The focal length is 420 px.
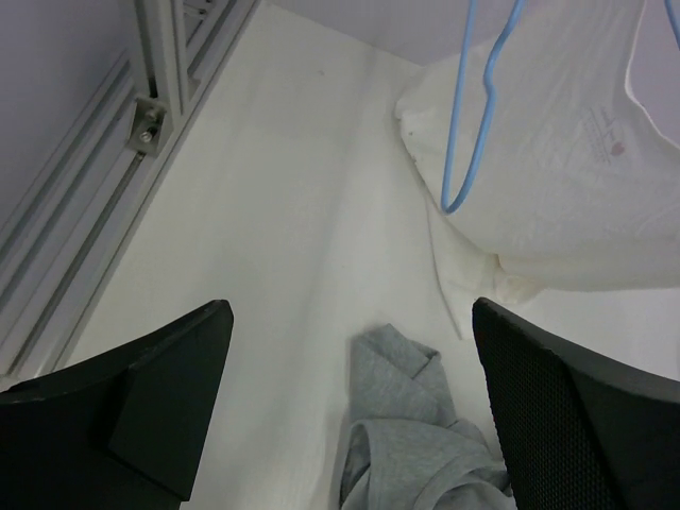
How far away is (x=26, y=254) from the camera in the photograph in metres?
0.374

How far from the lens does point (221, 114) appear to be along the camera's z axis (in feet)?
1.736

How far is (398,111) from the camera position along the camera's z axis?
59.6cm

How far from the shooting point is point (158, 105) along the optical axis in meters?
0.418

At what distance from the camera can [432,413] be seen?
1.374 ft

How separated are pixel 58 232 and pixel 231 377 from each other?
0.211 meters

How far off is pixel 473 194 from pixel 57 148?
1.545ft

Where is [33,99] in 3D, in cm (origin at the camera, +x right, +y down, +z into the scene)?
(-29.2, -14.6, 38.4)

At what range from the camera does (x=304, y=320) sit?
1.484ft

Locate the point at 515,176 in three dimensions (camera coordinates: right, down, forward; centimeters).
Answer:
(18.7, -8.7, 45.5)

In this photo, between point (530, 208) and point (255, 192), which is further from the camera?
point (255, 192)

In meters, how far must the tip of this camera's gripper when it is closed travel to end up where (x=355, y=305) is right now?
0.330

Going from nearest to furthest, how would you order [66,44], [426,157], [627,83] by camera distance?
[627,83], [66,44], [426,157]

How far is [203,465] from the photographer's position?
1.213ft

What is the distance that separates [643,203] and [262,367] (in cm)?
36.5

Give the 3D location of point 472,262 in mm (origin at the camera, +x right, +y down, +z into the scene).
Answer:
(162, 9, 529)

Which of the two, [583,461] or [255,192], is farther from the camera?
[255,192]

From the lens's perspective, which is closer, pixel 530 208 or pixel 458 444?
pixel 458 444

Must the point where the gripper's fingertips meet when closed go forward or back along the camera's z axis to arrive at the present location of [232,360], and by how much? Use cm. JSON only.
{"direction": "forward", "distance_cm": 26.4}

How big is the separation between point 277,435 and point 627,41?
47.4 cm

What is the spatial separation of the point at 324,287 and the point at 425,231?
165 mm

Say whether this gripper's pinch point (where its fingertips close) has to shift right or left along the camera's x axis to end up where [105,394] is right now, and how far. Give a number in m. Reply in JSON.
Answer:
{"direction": "left", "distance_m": 0.045}

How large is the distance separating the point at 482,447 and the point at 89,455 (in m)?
0.400

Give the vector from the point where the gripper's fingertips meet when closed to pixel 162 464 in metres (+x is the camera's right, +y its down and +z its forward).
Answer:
(-0.045, 0.031, -0.052)

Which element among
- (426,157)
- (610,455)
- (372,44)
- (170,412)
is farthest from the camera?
(372,44)

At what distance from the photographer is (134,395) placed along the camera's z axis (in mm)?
86

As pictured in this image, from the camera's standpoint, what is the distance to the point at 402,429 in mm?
379
